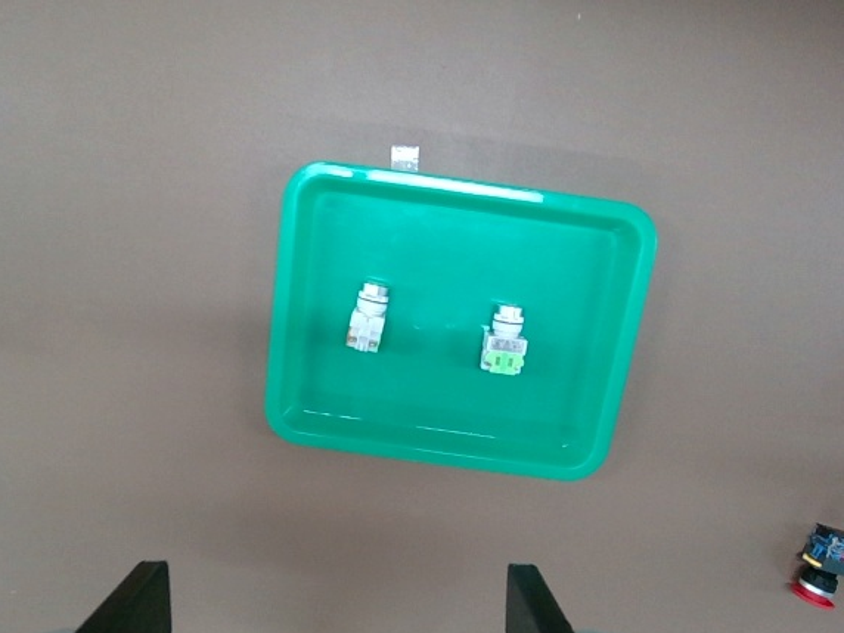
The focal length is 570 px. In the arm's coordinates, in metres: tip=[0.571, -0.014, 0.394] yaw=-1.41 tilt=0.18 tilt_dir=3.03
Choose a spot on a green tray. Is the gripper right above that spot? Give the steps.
Green tray: at (458, 247)
Going straight down, the gripper lands at: (384, 322)
Gap right in the picture ≈ 0.069 m
Gap up in the picture ≈ 0.066 m
Picture right, in the arm's axes = (cos(yaw), sin(yaw)) = (cos(-1.41), sin(-1.41)) = (0.160, -0.987)
Picture up, in the arm's axes = (-sin(yaw), cos(yaw)) = (0.987, 0.160)
Move = gap right × picture right + gap up × picture up = 0.069 × (0.160, -0.987) + 0.066 × (0.987, 0.160) = (0.076, -0.058) m
Target = tip + move = (0.571, -0.014) + (0.076, -0.058) = (0.647, -0.072) m
Distance to move = √(0.076² + (-0.058)²) = 0.096 m
Lined up (within 0.02 m)? 0.096 ≥ 0.02, so no
